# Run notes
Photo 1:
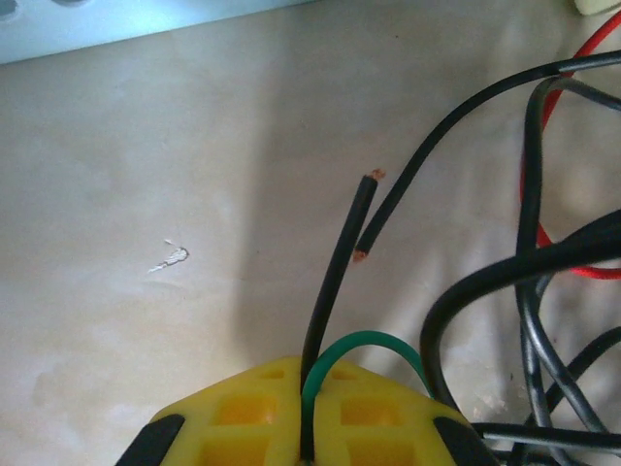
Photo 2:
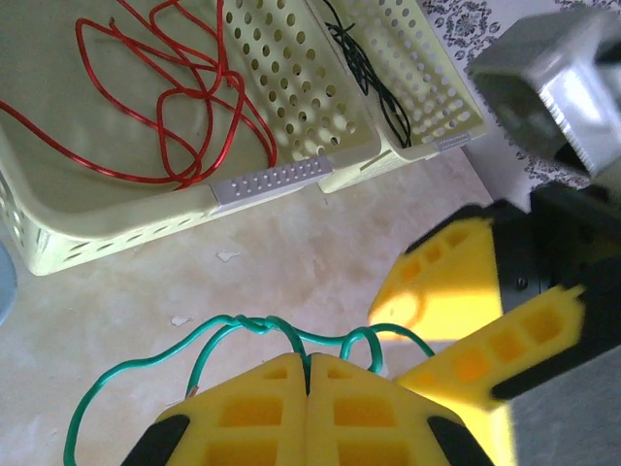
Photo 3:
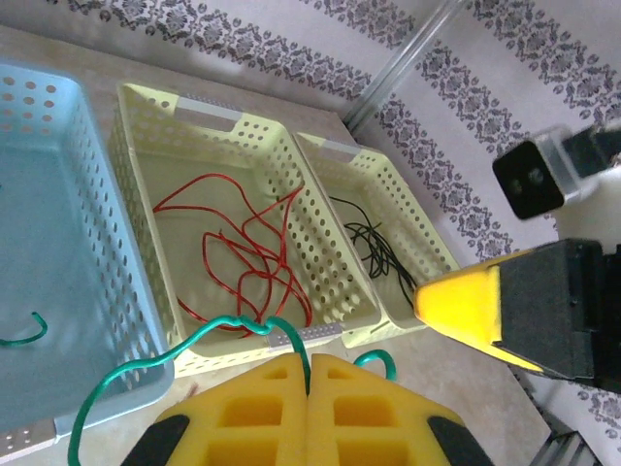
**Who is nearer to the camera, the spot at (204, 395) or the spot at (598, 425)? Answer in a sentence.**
The spot at (204, 395) is closest.

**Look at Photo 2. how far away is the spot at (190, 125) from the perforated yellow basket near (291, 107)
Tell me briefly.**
Around 7.8 cm.

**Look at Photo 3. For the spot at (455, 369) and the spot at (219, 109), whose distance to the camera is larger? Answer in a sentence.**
The more distant is the spot at (455, 369).

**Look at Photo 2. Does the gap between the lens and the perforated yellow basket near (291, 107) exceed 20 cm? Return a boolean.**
True

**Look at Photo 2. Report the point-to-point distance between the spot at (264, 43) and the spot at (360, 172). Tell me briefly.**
Around 12.3 cm.

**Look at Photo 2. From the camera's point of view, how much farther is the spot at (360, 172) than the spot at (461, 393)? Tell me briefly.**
About 18.9 cm further away.

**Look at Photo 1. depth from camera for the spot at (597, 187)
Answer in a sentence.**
The depth is 11.2 cm.

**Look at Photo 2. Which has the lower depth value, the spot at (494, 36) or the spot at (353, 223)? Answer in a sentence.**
The nearer one is the spot at (353, 223).

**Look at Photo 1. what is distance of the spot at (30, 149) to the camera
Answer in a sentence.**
The camera is 9.3 cm from the spot at (30, 149).

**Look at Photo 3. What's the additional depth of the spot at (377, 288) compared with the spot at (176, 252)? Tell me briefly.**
Around 15.5 cm, I think.

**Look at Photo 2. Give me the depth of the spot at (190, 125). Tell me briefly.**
Estimated at 26.4 cm.

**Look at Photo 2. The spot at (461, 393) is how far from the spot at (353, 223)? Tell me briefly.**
23.8 cm or so.

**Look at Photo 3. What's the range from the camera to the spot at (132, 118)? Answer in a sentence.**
The camera is 39.9 cm from the spot at (132, 118).

